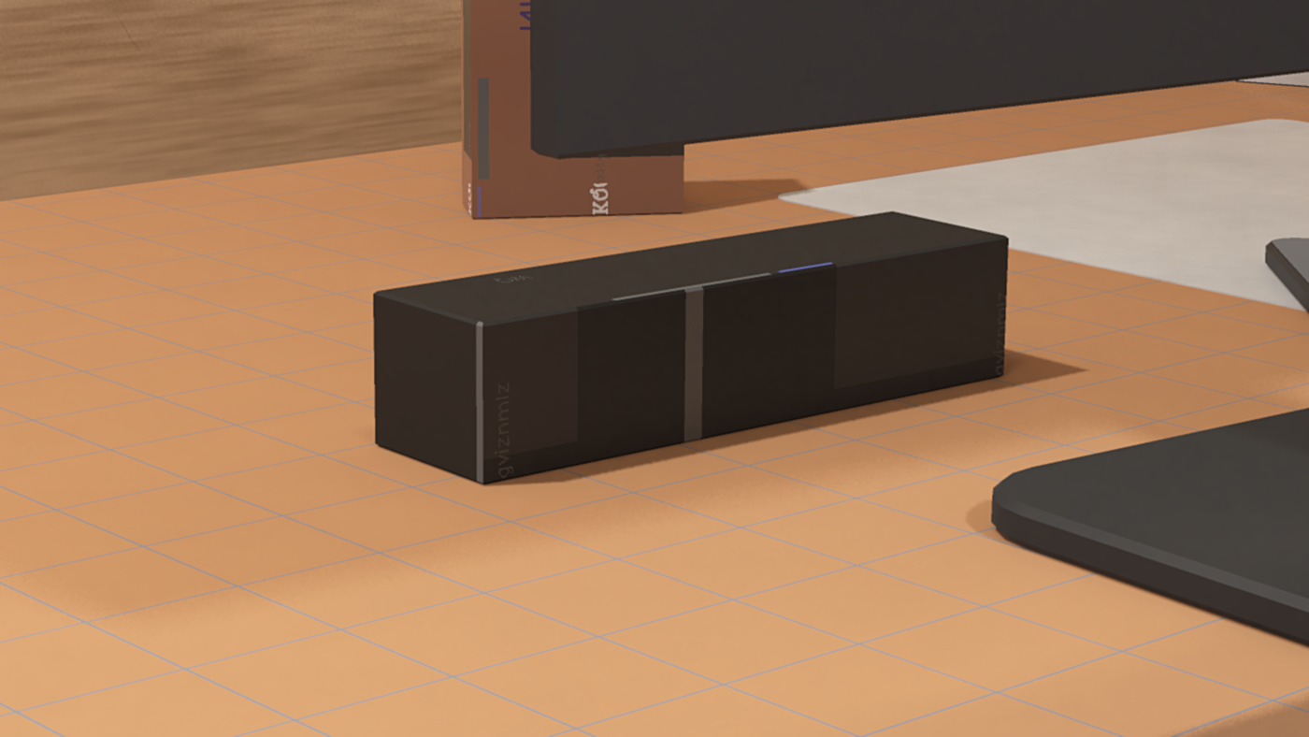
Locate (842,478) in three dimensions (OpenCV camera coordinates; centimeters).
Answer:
(4.6, 2.7, 73.9)

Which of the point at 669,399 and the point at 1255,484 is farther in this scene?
the point at 669,399

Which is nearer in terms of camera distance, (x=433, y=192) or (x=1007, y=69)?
(x=1007, y=69)

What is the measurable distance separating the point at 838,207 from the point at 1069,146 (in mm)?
175

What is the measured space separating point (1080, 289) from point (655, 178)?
0.181 m

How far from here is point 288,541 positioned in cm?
68.4

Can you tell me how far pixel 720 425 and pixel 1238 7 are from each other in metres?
0.221

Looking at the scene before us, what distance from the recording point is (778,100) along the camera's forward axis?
0.531 metres

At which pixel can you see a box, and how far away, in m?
[683,342], 0.761 m

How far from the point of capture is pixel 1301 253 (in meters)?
0.969

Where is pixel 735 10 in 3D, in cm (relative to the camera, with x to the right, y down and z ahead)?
(1.4, -6.2, 52.1)

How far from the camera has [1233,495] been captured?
69.1cm

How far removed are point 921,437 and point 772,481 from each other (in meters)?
0.059

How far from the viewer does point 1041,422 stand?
2.602 ft

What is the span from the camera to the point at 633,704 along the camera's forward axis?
1.907 feet

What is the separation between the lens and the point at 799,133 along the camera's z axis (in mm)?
1250

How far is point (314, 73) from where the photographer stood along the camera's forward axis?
1357mm

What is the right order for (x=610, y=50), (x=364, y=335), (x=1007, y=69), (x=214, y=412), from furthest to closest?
(x=364, y=335) > (x=214, y=412) > (x=1007, y=69) > (x=610, y=50)
